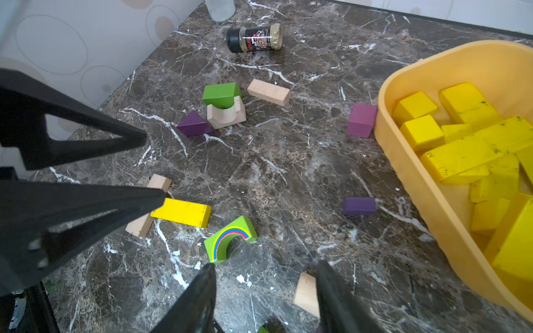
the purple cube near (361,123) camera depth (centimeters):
24.4
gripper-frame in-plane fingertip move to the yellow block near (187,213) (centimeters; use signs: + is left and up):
[11.3, -9.1]
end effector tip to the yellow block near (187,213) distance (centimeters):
20.8
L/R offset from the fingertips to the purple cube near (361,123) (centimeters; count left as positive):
-12.4
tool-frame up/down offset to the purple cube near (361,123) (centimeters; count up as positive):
2.4
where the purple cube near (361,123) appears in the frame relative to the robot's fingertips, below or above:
above
